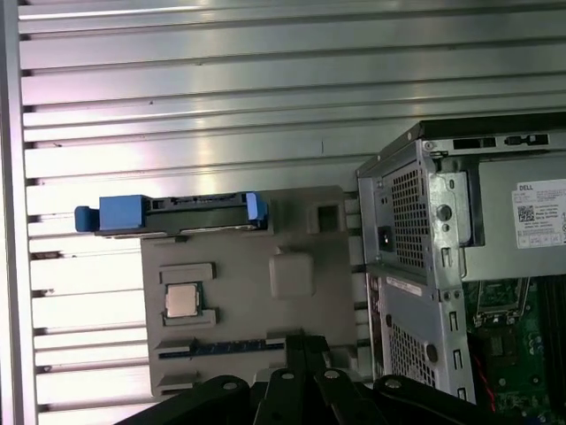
Need to know if the spot at (426, 65) is further from the camera than the disk at (167, 215). Return a boolean. True
Camera-to-holder at (239, 293) range (cm)? Digits only. 36.7
please estimate depth for the processor chip at (182, 300)
In cm, please. Digits only. 35.7
I'd like the distance from the camera to the spot at (291, 320). In cm, please. Digits only. 36.8
For this image, determine the depth of the spot at (125, 407). In cm, please. Digits only. 36.7
what's the real distance the processor chip at (182, 300) to the disk at (167, 215)
In cm, please. Digits only. 16.2
Depth estimate for the spot at (370, 204), please. In cm, please. Digits only. 37.0
